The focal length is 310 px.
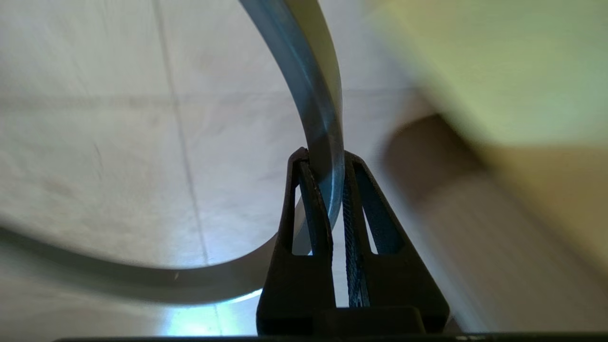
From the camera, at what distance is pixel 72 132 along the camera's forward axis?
26.2 cm

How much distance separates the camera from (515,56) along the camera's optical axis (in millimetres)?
174

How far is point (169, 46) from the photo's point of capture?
0.794 feet

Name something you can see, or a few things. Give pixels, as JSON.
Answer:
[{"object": "band", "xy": [313, 95]}]

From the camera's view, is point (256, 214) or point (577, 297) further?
point (256, 214)

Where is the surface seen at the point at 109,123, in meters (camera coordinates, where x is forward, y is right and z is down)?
(0.265, -0.172, -0.042)

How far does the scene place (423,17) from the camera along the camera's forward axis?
20.0 centimetres

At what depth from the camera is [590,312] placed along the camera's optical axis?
179mm

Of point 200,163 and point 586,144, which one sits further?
point 200,163

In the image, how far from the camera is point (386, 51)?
294 mm

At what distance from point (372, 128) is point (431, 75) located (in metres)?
0.122

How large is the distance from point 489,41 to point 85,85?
0.958 feet

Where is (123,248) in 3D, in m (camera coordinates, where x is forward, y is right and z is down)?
(0.359, -0.216, 0.092)

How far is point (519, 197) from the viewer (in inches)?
9.19

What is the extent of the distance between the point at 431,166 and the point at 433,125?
0.062 m

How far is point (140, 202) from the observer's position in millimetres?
325

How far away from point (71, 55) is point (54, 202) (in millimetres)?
154

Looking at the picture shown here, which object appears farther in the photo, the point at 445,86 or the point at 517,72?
the point at 445,86
